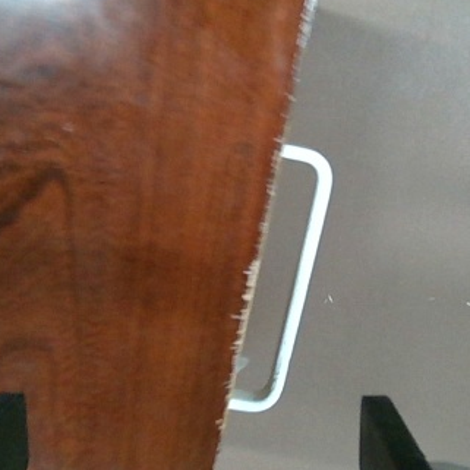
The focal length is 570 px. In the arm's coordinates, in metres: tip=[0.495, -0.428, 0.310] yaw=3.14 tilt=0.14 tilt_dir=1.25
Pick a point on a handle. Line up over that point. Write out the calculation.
Handle: pixel (251, 401)
Going straight down, the gripper lands at: (217, 288)
Offset right in the image ≈ 0.015 m
Offset up in the image ≈ -0.099 m
Image right, in the arm's axes = (cos(yaw), sin(yaw)) = (cos(3.14), sin(3.14)) = (-1.000, 0.002)
Image up, in the arm's axes = (-sin(yaw), cos(yaw)) = (-0.002, -1.000)
Move = offset right × image right + offset up × image up = 0.015 × (-1.000, 0.002) + (-0.099) × (-0.002, -1.000) = (-0.015, 0.099) m
Target = tip + move = (0.495, -0.428) + (-0.015, 0.099) = (0.480, -0.329) m
Distance to move = √((-0.015)² + 0.099²) = 0.100 m
Lined up before the move (within 0.02 m)? 0.100 ≥ 0.02, so no
